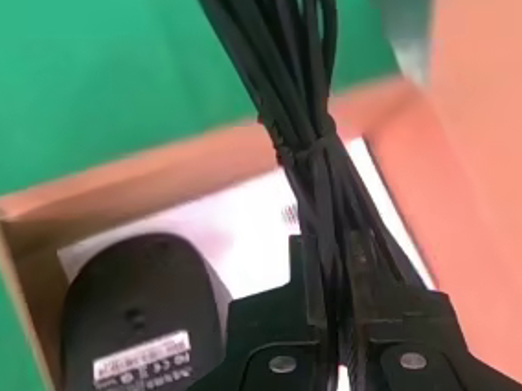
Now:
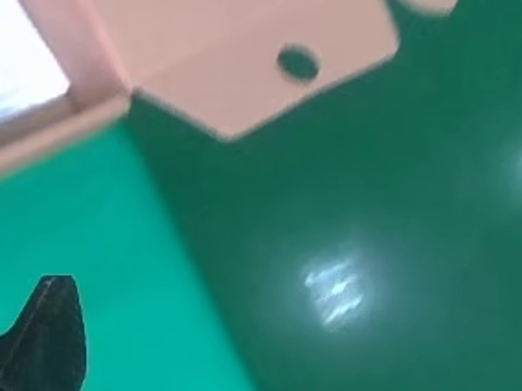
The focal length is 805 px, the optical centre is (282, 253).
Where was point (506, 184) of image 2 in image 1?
out of view
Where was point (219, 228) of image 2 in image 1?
out of view
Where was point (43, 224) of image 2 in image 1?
out of view
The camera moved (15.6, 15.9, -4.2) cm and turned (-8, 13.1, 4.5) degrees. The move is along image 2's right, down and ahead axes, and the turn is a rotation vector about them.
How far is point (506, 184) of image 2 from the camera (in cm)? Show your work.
In image 1: out of view, so can't triangulate
Depth by eye ≈ 55.4 cm
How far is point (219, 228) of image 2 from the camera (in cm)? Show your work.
In image 1: out of view, so can't triangulate
Depth by eye ≈ 45.3 cm
